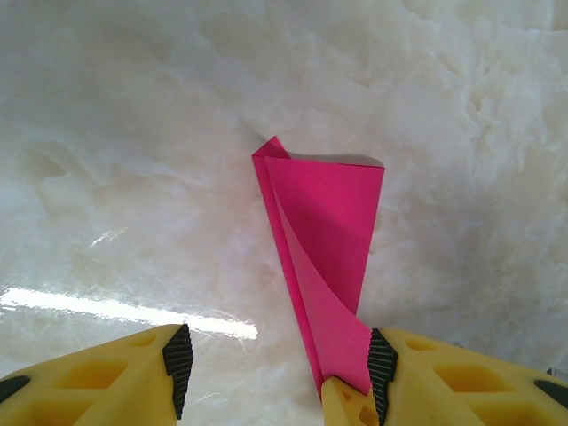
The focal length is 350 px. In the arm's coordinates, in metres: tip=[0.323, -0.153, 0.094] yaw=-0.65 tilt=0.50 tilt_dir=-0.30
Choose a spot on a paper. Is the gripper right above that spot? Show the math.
Paper: at (328, 231)
Where the gripper would land: (201, 244)
Error right in the image ≈ 0.070 m
Error up in the image ≈ -0.002 m
Image right, in the arm's axes = (cos(yaw), sin(yaw)) = (cos(-0.65), sin(-0.65)) = (0.796, -0.605)
Image up, in the arm's axes = (-sin(yaw), cos(yaw)) = (0.605, 0.796)
Move = error right × image right + error up × image up = 0.070 × (0.796, -0.605) + (-0.002) × (0.605, 0.796) = (0.055, -0.044) m
Goal = tip + move = (0.323, -0.153) + (0.055, -0.044) = (0.378, -0.197) m
Length of the move = √(0.055² + (-0.044)²) = 0.070 m
Lined up (within 0.02 m)? 0.070 ≥ 0.02, so no
